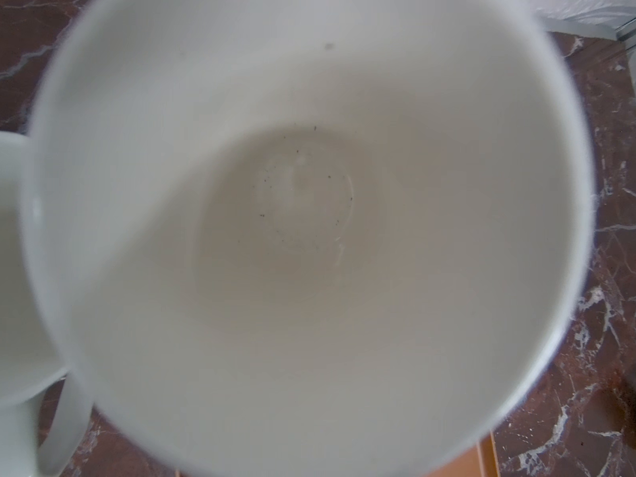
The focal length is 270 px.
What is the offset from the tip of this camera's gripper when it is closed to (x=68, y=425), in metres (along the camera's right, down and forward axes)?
(-0.108, 0.030, 0.022)

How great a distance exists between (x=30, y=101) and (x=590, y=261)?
591mm

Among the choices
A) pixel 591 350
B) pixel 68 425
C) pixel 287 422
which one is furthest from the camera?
pixel 591 350

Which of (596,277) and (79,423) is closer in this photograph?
(79,423)

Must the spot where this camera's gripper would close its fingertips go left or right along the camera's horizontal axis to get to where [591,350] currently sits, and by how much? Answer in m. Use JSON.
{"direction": "right", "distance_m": 0.335}

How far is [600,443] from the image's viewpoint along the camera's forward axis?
336 millimetres

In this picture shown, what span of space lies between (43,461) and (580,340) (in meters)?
0.487

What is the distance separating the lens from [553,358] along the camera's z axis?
32.4cm

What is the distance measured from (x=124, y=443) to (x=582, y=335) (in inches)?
18.92

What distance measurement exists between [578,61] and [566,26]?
56 mm

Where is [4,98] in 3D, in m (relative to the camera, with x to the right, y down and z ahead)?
(-0.218, -0.091, 0.170)

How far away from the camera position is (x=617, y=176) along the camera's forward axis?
15.78 inches

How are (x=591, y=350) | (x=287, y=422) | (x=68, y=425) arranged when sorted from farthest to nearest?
(x=591, y=350) > (x=68, y=425) > (x=287, y=422)

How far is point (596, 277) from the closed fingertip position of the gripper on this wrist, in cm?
44.8

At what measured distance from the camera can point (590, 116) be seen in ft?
1.294

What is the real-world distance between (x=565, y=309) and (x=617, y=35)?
0.668 metres

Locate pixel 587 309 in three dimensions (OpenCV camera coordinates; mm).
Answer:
(329, 81, 352)

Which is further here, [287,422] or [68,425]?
[68,425]

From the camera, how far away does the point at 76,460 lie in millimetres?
165

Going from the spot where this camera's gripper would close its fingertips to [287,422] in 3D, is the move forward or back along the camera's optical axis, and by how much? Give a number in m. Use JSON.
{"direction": "back", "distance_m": 0.038}

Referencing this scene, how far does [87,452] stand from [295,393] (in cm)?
20.7

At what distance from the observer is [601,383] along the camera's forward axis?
0.346 meters

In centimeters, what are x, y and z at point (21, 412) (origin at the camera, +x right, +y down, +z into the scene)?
(-10.3, 5.6, 8.5)

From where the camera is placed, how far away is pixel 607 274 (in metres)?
0.372

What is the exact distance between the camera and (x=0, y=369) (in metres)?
0.086

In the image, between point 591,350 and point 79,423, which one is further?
point 591,350

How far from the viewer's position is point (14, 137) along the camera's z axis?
0.083m
